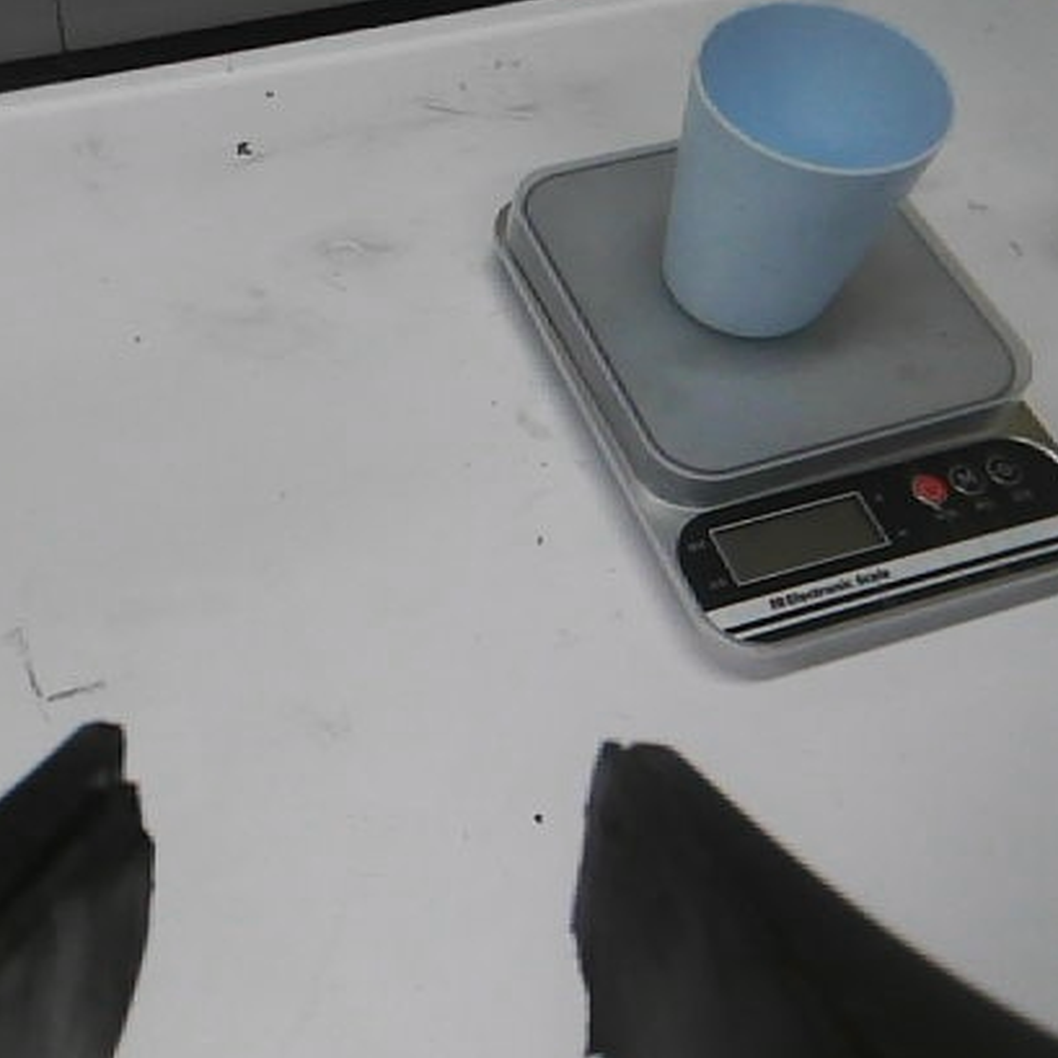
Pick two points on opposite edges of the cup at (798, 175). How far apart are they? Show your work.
Physical size ≈ 6.8 cm
Endpoints: (688, 102), (880, 230)
Size in the image = sqrt((880 - 688)^2 + (230 - 102)^2) = 231 px
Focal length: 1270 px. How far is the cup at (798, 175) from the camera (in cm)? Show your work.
Depth = focal length * physical size / size in the image = 1270 * 6.8 / 231 = 37.4 cm
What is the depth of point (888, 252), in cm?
45.3
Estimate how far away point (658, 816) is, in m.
0.104
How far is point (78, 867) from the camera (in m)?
0.098
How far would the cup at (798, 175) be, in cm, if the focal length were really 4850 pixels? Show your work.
Depth = focal length * physical size / size in the image = 4850 * 6.8 / 231 = 142.8 cm
